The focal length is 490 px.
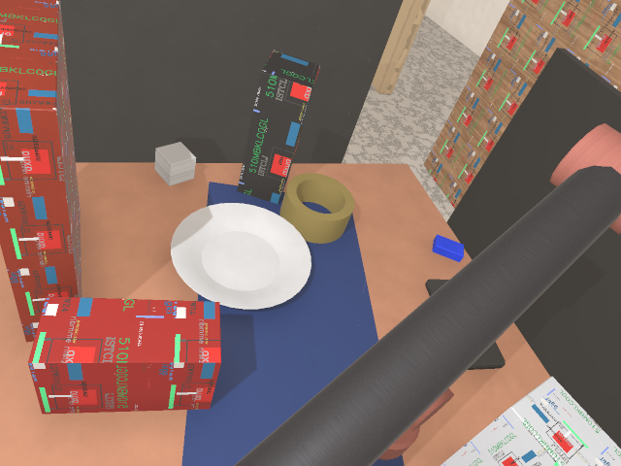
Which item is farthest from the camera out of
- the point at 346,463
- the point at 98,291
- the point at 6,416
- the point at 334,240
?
the point at 334,240

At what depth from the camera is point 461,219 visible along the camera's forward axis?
43.56 inches

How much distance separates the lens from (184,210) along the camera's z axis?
2.303ft

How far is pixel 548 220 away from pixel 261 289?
1.317ft

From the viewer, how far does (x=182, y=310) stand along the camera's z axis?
1.545 ft

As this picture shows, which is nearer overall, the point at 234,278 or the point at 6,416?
the point at 6,416

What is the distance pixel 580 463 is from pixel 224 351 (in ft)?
1.185

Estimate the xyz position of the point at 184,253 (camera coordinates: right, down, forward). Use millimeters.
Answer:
(-162, 27, 628)

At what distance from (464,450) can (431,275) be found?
31.2cm

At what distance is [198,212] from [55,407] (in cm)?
30.2

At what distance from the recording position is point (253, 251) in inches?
26.53

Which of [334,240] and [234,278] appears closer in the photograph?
[234,278]

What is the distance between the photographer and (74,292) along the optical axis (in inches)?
18.77

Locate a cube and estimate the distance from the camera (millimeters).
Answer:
(175,163), 703 millimeters

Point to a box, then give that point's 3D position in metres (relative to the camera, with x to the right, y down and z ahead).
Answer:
(277,125), at (-0.046, -0.147, 0.667)

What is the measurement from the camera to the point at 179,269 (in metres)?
0.601

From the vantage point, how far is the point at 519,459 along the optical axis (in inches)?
16.27

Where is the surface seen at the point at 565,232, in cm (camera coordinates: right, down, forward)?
(15.3, 0.0, 29.2)

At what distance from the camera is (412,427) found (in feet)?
1.495
